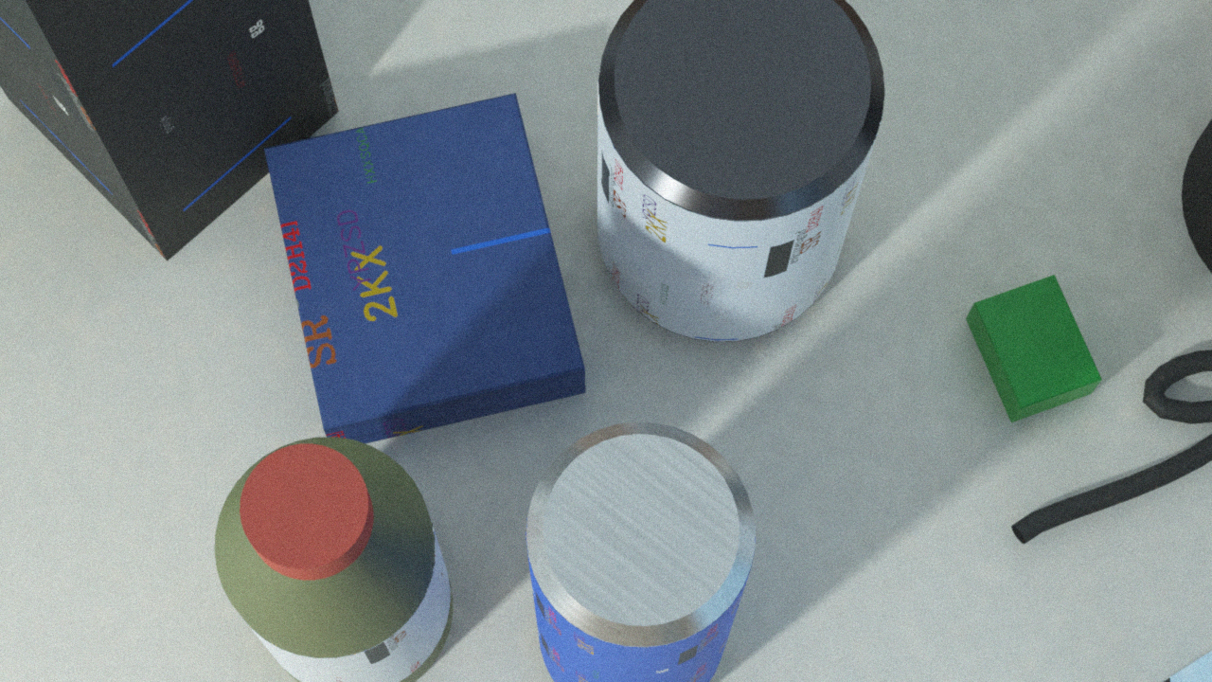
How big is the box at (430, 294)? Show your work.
Real size ≈ 9.2 cm
Endpoints: (392, 120), (459, 422)
Apparent size = √((459 − 392)² + (422 − 120)²) = 309 px
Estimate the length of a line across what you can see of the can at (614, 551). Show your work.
Real size ≈ 5.2 cm
Endpoints: (527, 551), (754, 551)
Apparent size = 754 − 527 = 227 px
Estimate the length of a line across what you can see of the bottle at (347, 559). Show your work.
Real size ≈ 5.8 cm
Endpoints: (215, 559), (442, 559)
Apparent size = 442 − 215 = 227 px
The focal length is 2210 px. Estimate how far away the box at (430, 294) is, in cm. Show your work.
Distance from the camera = focal length × real size / apparent size = 2210 × 9.2 / 309 = 65.8 cm
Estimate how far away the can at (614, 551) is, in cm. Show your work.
Distance from the camera = focal length × real size / apparent size = 2210 × 5.2 / 227 = 50.6 cm
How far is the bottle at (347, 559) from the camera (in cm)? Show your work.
Distance from the camera = focal length × real size / apparent size = 2210 × 5.8 / 227 = 56.5 cm
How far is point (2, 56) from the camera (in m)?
0.612
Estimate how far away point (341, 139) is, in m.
0.652
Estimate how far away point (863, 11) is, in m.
0.693
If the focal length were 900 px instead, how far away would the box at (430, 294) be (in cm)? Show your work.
Distance from the camera = focal length × real size / apparent size = 900 × 9.2 / 309 = 26.8 cm
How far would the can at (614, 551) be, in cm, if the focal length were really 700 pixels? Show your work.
Distance from the camera = focal length × real size / apparent size = 700 × 5.2 / 227 = 16.0 cm
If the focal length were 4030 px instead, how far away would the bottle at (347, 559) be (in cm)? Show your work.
Distance from the camera = focal length × real size / apparent size = 4030 × 5.8 / 227 = 103.0 cm
